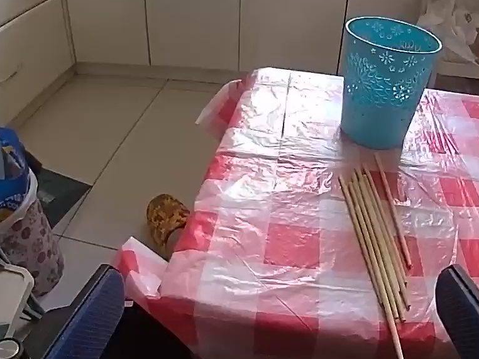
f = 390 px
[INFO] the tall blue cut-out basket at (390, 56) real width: 112 mm
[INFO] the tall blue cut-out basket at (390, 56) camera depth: 442 mm
